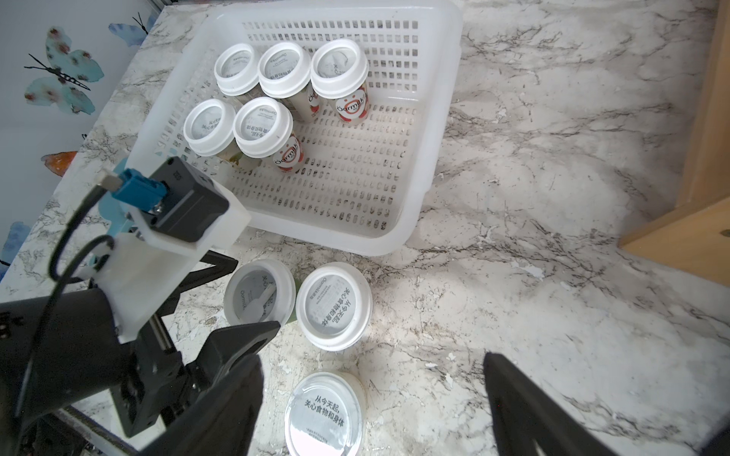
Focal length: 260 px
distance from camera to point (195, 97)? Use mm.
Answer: 343 mm
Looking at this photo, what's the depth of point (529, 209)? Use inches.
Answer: 11.4 in
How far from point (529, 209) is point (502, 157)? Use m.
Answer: 0.068 m
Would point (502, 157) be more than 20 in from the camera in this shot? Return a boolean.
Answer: false
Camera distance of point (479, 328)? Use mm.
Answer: 266 mm
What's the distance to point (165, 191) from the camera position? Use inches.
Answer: 5.7 in
